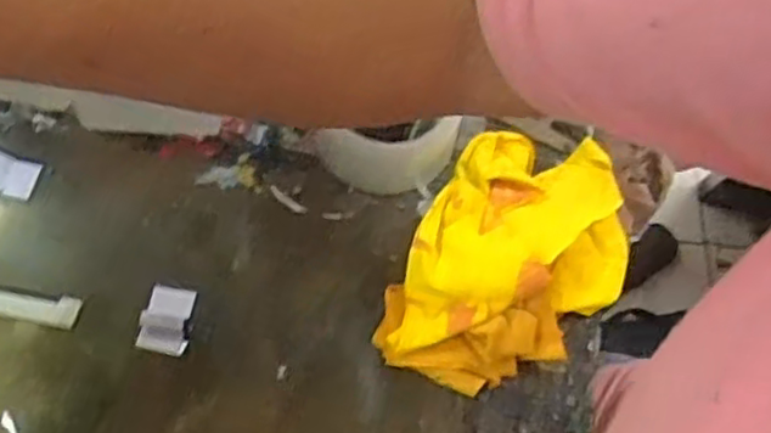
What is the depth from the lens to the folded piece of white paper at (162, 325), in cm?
50.3
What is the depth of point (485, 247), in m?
0.50
